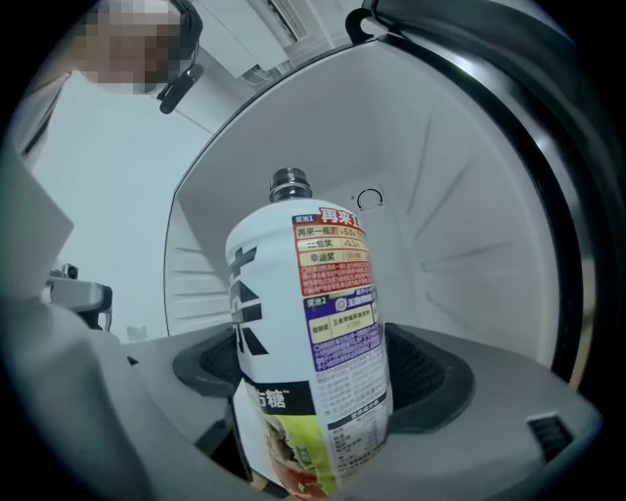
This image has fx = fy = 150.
Which one is deeper in the image, the drink at (305,334) or the surface at (347,170)? Format: JSON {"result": "surface at (347,170)"}
Which one is deeper in the image, the surface at (226,181) or the surface at (399,159)? Format: JSON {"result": "surface at (226,181)"}
Which one is deeper in the image, the surface at (201,195) or the surface at (347,133)? Format: JSON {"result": "surface at (201,195)"}
